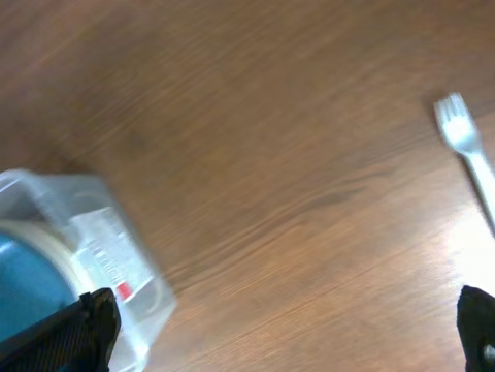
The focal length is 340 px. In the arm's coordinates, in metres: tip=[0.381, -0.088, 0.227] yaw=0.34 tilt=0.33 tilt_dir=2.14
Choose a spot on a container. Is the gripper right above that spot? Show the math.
Container: pixel (57, 200)
Where the gripper would land: (299, 195)
Offset right in the image ~ -0.187 m
Offset up in the image ~ 0.004 m
Image right, in the arm's axes = (cos(yaw), sin(yaw)) = (cos(0.34), sin(0.34)) = (0.943, 0.333)
Image up, in the arm's axes = (-sin(yaw), cos(yaw)) = (-0.333, 0.943)
Move = offset right * image right + offset up * image up = -0.187 * (0.943, 0.333) + 0.004 * (-0.333, 0.943) = (-0.178, -0.058) m
Goal = tip + move = (0.381, -0.088) + (-0.178, -0.058) = (0.203, -0.146) m
Distance to move = sqrt((-0.178)**2 + (-0.058)**2) = 0.187 m
Lined up (within 0.02 m)? 0.187 >= 0.02, so no
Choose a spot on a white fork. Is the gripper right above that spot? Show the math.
White fork: pixel (458, 127)
Where the gripper would land: (299, 195)
Offset right in the image ~ 0.144 m
Offset up in the image ~ 0.067 m
Image right, in the arm's axes = (cos(yaw), sin(yaw)) = (cos(0.34), sin(0.34)) = (0.943, 0.333)
Image up, in the arm's axes = (-sin(yaw), cos(yaw)) = (-0.333, 0.943)
Move = offset right * image right + offset up * image up = 0.144 * (0.943, 0.333) + 0.067 * (-0.333, 0.943) = (0.113, 0.111) m
Goal = tip + move = (0.381, -0.088) + (0.113, 0.111) = (0.494, 0.023) m
Distance to move = sqrt(0.113**2 + 0.111**2) = 0.158 m
Lined up (within 0.02 m)? 0.158 >= 0.02, so no
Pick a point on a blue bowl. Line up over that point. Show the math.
Blue bowl: pixel (10, 288)
Where the gripper would land: (299, 195)
Offset right in the image ~ -0.292 m
Offset up in the image ~ -0.098 m
Image right, in the arm's axes = (cos(yaw), sin(yaw)) = (cos(0.34), sin(0.34)) = (0.943, 0.333)
Image up, in the arm's axes = (-sin(yaw), cos(yaw)) = (-0.333, 0.943)
Move = offset right * image right + offset up * image up = -0.292 * (0.943, 0.333) + (-0.098) * (-0.333, 0.943) = (-0.243, -0.190) m
Goal = tip + move = (0.381, -0.088) + (-0.243, -0.190) = (0.138, -0.278) m
Distance to move = sqrt((-0.243)**2 + (-0.190)**2) = 0.308 m
Lined up before moving (within 0.02 m)? 0.308 >= 0.02, so no
